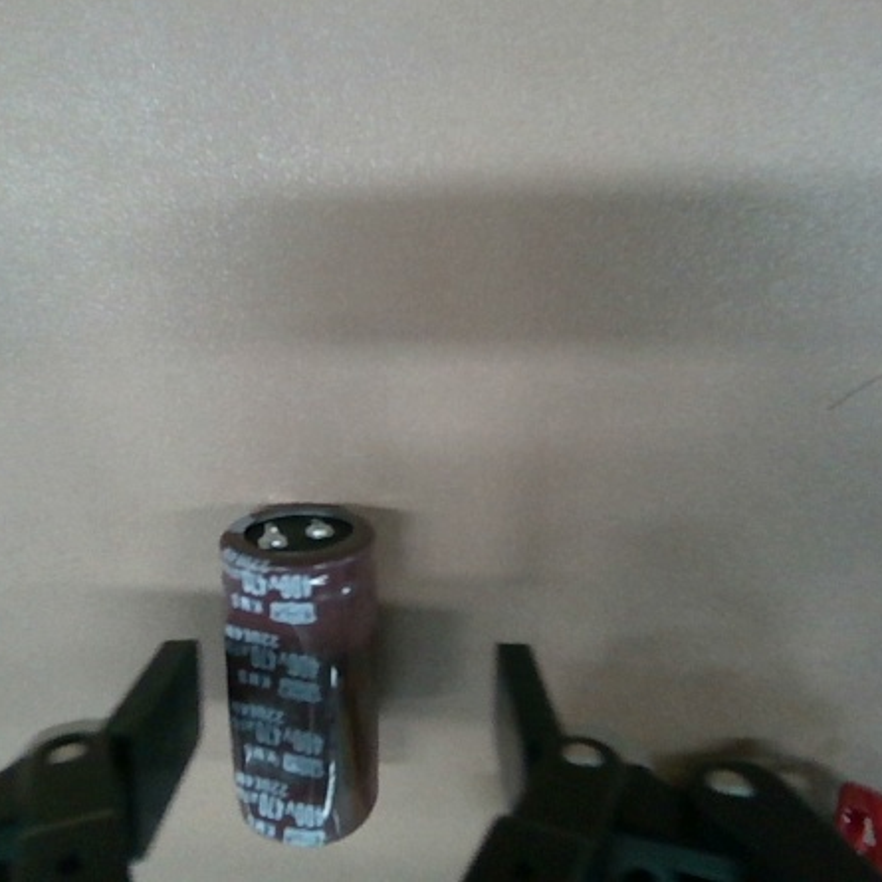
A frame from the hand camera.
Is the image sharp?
no, it's somewhat blurry and grainy
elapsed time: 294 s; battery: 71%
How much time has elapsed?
294 s
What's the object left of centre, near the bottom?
a brown cylindrical capacitor
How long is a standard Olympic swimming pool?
An Olympic swimming pool is 50 metres long.
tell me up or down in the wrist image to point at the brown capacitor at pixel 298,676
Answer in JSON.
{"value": "up"}
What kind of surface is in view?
a plain, greyish-beige surface
